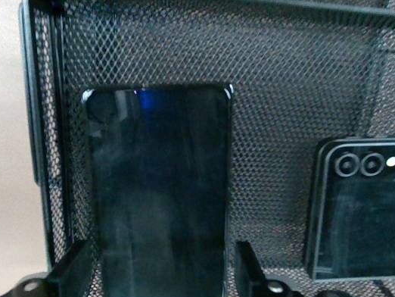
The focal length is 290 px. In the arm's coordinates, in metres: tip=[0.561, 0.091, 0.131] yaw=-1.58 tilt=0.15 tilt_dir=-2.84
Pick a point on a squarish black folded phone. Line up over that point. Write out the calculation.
Squarish black folded phone: at (367, 209)
Spot straight below the gripper: (164, 252)
Error right in the image ≈ 0.108 m
Error up in the image ≈ 0.026 m
Image right, in the arm's axes = (cos(yaw), sin(yaw)) = (cos(-1.58), sin(-1.58)) = (-0.009, -1.000)
Image up, in the arm's axes = (-sin(yaw), cos(yaw)) = (1.000, -0.009)
Move = error right · image right + error up · image up = 0.108 · (-0.009, -1.000) + 0.026 · (1.000, -0.009) = (0.025, -0.108) m
Goal = tip + move = (0.561, 0.091) + (0.025, -0.108) = (0.586, -0.017) m
Distance to move = √(0.025² + (-0.108)²) = 0.111 m
Already lined up (within 0.02 m)? 0.111 ≥ 0.02, so no
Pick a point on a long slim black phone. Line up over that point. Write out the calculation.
Long slim black phone: at (156, 190)
Spot straight below the gripper: (164, 252)
Error right in the image ≈ -0.002 m
Error up in the image ≈ 0.043 m
Image right, in the arm's axes = (cos(yaw), sin(yaw)) = (cos(-1.58), sin(-1.58)) = (-0.009, -1.000)
Image up, in the arm's axes = (-sin(yaw), cos(yaw)) = (1.000, -0.009)
Move = error right · image right + error up · image up = -0.002 · (-0.009, -1.000) + 0.043 · (1.000, -0.009) = (0.043, 0.002) m
Goal = tip + move = (0.561, 0.091) + (0.043, 0.002) = (0.604, 0.093) m
Distance to move = √(0.043² + 0.002²) = 0.043 m
Already lined up (within 0.02 m)? 0.043 ≥ 0.02, so no
